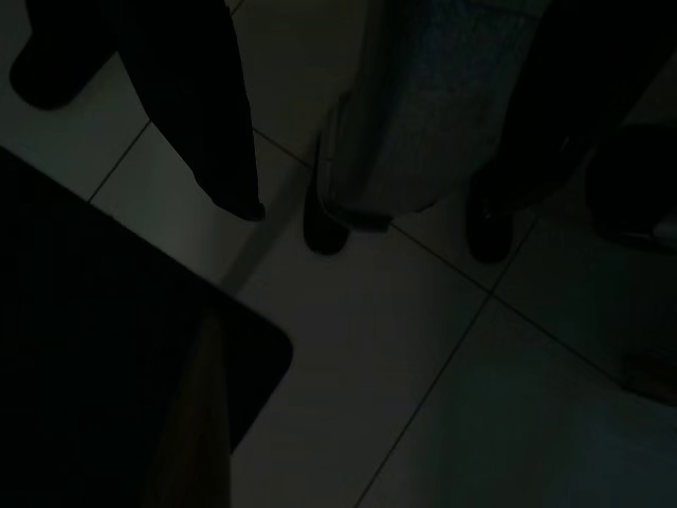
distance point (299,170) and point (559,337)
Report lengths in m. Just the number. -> 0.480
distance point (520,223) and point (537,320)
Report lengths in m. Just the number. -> 0.153
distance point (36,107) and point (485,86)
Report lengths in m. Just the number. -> 0.686
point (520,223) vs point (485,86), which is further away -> point (520,223)
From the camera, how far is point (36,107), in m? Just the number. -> 0.598
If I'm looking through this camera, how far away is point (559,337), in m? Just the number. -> 0.656
